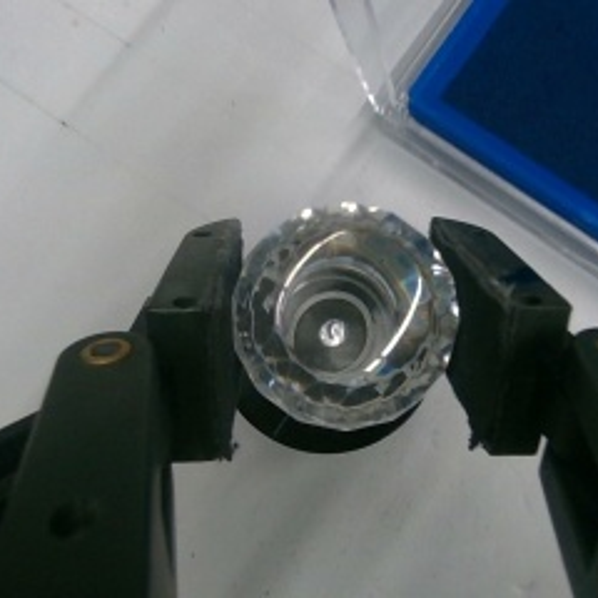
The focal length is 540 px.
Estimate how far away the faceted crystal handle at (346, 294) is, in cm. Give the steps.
Physical span ≈ 3.6 cm
Edges: (346, 205), (346, 429)
Span in pixels = 429 - 205 = 224 px
Distance = focal length · physical span / span in pixels = 540 · 3.6 / 224 = 8.7 cm
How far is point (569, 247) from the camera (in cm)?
14.9
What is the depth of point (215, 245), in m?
0.101
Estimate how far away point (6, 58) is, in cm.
15.7
